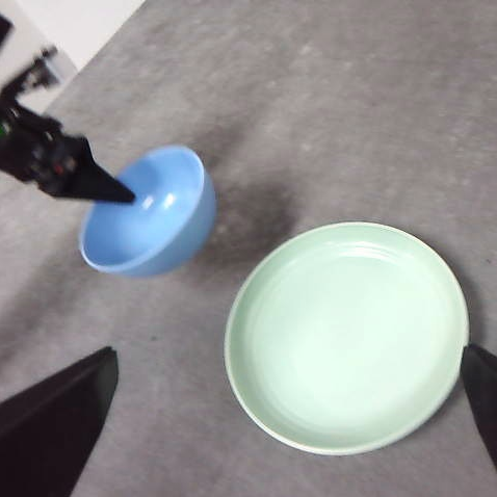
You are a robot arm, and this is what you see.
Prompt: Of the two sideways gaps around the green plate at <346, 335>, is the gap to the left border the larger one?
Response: Yes

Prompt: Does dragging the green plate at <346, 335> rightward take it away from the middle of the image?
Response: Yes

